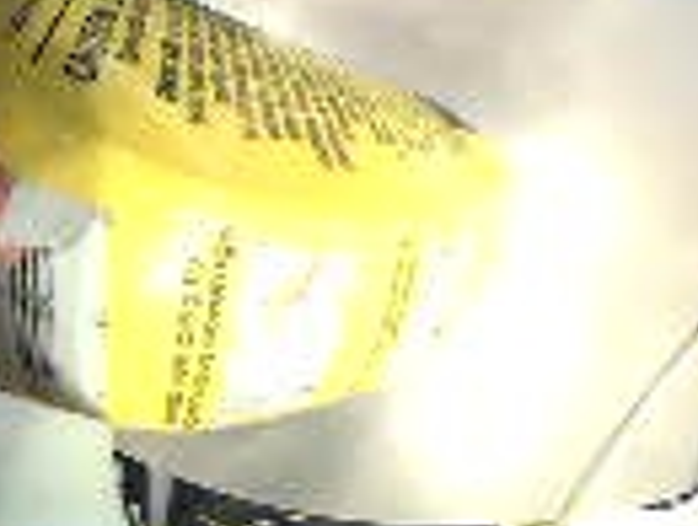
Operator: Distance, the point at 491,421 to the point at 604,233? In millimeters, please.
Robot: Approximately 205 mm.
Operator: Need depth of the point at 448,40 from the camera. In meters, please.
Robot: Approximately 0.30 m.
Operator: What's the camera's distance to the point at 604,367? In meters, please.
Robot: Approximately 0.36 m.
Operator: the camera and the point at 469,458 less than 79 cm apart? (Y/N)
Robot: Y.
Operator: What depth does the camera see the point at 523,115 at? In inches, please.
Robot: Approximately 12 in.
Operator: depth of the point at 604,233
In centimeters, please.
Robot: Approximately 34 cm.
